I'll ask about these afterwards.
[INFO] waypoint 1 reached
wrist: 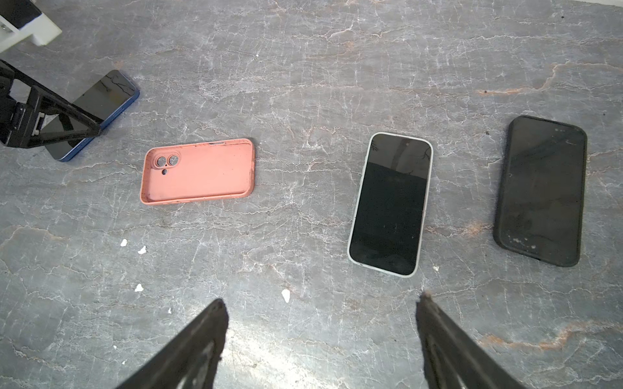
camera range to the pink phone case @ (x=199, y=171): 29.6 centimetres
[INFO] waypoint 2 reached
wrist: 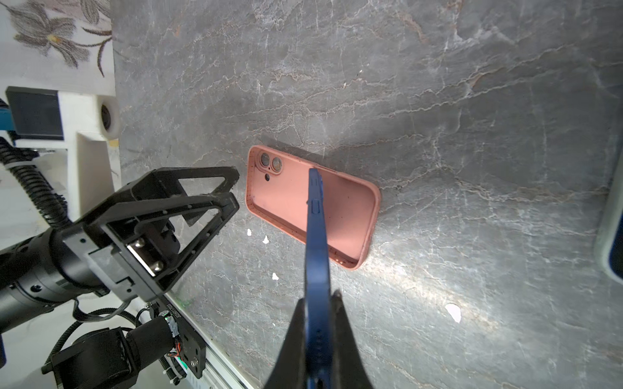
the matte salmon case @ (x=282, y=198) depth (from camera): 23.4 centimetres
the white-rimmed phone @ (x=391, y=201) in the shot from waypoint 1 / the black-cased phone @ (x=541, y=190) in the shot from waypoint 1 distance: 15.7 centimetres
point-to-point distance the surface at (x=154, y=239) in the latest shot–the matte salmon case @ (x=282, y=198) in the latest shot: 11.3 centimetres
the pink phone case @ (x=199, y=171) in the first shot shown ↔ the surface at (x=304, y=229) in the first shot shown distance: 16.2 centimetres
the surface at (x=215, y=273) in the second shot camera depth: 33.2 centimetres
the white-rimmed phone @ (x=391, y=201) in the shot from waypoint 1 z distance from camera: 24.9 centimetres
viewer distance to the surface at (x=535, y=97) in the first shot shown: 27.6 centimetres
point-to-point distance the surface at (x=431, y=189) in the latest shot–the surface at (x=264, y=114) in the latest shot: 17.8 centimetres
